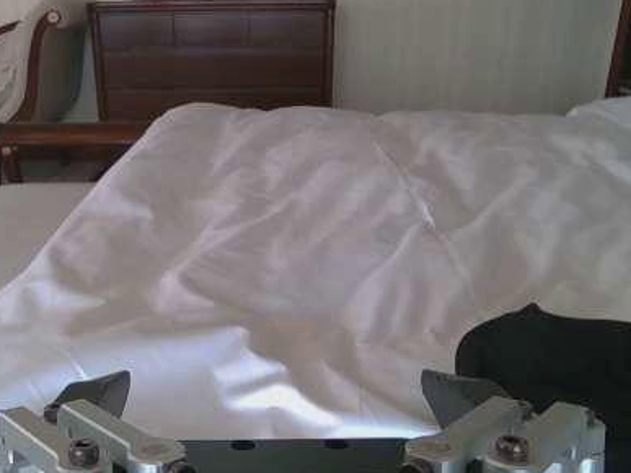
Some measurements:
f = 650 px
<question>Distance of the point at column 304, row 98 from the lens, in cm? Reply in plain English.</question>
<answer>From the lens, the point at column 304, row 98 is about 314.6 centimetres away.</answer>
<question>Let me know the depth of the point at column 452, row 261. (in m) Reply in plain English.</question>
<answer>The point at column 452, row 261 lies at roughly 0.737 metres from the camera.</answer>
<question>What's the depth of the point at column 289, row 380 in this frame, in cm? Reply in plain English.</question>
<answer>The depth of the point at column 289, row 380 is 47.1 centimetres.</answer>
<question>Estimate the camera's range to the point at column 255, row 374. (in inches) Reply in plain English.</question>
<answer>The camera is separated from the point at column 255, row 374 by 18.8 inches.</answer>
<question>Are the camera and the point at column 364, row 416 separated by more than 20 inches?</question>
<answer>No</answer>
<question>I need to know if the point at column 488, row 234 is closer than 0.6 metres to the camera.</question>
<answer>No</answer>
